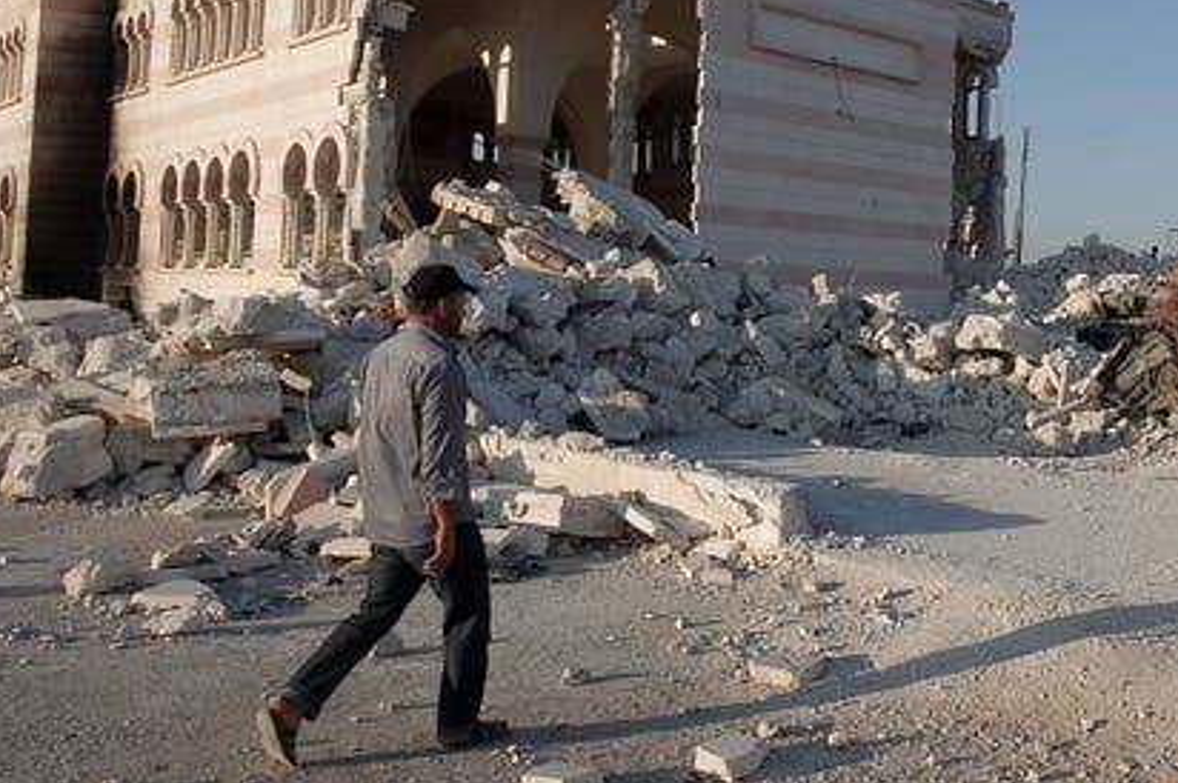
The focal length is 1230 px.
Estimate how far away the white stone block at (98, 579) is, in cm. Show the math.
Endpoints: (60, 585), (144, 567)
Physical size ≈ 38.7 cm
Apparent size = √((144 - 60)² + (585 - 567)²) = 86 px
Distance = focal length × physical size / apparent size = 1230 × 38.7 / 86 = 553.5 cm
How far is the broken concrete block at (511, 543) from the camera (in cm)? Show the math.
Endpoints: (484, 542), (550, 542)
Physical size ≈ 32.8 cm
Apparent size = 550 - 484 = 66 px
Distance = focal length × physical size / apparent size = 1230 × 32.8 / 66 = 611.3 cm
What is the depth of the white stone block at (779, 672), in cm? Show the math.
Endpoints: (745, 666), (821, 673)
Physical size ≈ 27.7 cm
Apparent size = √((821 - 745)² + (673 - 666)²) = 76 px
Distance = focal length × physical size / apparent size = 1230 × 27.7 / 76 = 448.3 cm
